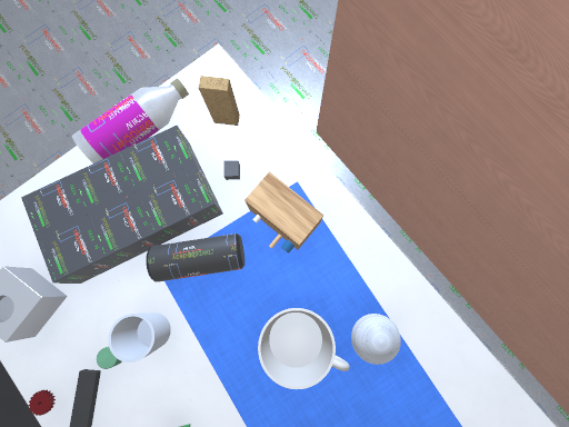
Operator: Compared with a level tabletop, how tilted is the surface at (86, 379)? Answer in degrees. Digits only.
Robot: 0
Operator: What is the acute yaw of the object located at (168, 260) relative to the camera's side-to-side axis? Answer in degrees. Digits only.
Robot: 9
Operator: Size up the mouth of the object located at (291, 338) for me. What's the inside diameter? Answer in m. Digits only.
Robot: 0.09
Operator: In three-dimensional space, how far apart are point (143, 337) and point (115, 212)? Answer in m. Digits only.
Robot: 0.19
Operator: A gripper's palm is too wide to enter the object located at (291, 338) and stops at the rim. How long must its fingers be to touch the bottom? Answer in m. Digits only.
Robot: 0.08
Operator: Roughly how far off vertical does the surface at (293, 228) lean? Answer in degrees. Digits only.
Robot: 90
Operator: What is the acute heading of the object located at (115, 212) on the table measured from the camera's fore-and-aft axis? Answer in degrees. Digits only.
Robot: 67
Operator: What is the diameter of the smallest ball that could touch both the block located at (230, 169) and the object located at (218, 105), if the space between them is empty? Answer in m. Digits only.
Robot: 0.07
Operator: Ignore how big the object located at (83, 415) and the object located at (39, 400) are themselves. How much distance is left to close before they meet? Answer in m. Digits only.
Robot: 0.03
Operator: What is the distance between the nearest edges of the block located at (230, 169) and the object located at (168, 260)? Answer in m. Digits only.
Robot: 0.09
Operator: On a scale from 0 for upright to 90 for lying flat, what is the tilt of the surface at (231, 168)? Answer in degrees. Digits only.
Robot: 89
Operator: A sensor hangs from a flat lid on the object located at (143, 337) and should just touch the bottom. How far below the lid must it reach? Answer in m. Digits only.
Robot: 0.08
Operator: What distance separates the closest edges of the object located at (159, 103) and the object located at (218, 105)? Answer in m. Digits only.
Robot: 0.04
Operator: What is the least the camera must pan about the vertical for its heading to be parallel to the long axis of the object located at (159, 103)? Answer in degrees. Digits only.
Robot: 56
